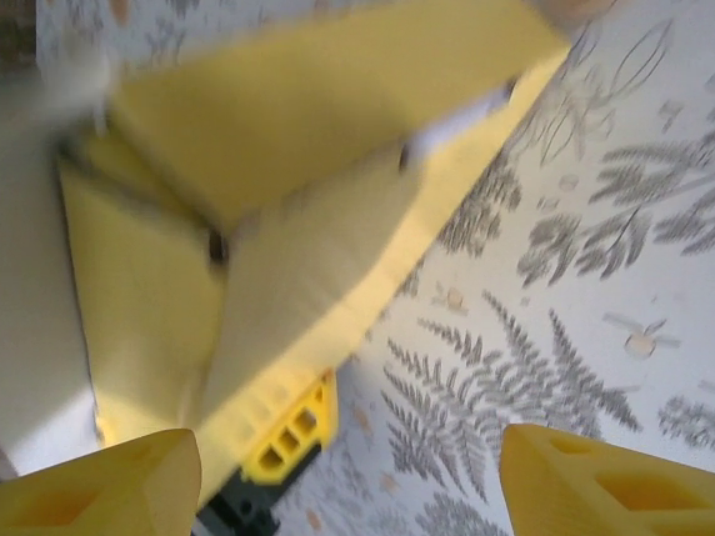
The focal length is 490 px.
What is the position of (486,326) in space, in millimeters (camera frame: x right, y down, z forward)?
(54, 25, 206)

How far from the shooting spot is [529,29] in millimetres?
134

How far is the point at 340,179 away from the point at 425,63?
40 mm

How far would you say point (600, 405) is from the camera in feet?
0.586

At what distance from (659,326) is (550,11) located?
0.337ft

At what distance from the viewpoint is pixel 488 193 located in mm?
184

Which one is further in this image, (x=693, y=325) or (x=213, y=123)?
(x=693, y=325)

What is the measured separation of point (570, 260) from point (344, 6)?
138 millimetres

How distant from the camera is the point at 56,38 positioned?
0.497 meters

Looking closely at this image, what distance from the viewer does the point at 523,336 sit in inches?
7.62

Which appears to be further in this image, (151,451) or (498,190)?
(498,190)

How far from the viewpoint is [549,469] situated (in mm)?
75

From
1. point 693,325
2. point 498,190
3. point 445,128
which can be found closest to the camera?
point 445,128

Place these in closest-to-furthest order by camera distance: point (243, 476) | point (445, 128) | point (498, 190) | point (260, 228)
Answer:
point (260, 228)
point (445, 128)
point (498, 190)
point (243, 476)

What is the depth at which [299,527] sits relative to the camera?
1.453 feet

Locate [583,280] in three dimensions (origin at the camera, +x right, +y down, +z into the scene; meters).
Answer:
(0.077, 0.004, 0.168)

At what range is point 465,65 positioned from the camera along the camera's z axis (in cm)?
10.9

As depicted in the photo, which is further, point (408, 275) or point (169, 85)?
point (408, 275)

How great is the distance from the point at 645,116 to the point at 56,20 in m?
0.557

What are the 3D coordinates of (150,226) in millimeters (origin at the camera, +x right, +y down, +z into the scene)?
(-27, -5, 62)

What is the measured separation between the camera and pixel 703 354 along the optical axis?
0.485 ft

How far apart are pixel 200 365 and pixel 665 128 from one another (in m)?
0.136
